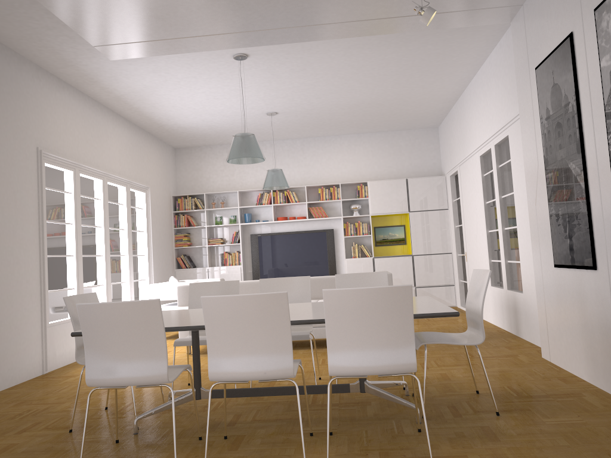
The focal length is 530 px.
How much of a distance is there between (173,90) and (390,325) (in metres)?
5.55

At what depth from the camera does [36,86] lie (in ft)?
19.8

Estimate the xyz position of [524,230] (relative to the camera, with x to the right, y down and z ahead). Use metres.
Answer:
(2.41, 0.14, 5.84)

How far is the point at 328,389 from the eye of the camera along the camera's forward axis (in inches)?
114

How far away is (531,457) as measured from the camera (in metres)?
2.74

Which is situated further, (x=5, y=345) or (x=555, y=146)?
(x=5, y=345)

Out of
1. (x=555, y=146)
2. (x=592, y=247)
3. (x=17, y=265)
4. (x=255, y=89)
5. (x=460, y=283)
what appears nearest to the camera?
(x=592, y=247)

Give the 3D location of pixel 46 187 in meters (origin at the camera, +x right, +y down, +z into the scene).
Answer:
(-3.03, -0.36, 6.18)

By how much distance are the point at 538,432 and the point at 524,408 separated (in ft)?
1.52

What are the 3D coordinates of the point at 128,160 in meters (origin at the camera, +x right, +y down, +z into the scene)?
(-2.84, -0.93, 8.50)

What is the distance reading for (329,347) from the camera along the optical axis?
9.39 feet

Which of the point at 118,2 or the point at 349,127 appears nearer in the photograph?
the point at 118,2

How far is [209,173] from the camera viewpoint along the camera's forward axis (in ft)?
35.6

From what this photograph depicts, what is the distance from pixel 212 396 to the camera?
12.5ft

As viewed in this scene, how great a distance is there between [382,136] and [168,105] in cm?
447

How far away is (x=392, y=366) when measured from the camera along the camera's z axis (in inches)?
110

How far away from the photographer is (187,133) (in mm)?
9766

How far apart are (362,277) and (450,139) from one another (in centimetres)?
539

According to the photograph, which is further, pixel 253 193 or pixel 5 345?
pixel 253 193

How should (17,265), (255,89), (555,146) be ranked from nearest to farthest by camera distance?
1. (555,146)
2. (17,265)
3. (255,89)

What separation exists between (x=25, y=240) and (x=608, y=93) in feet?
18.1

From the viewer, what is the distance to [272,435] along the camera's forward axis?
3.33 meters

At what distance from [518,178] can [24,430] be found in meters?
5.26
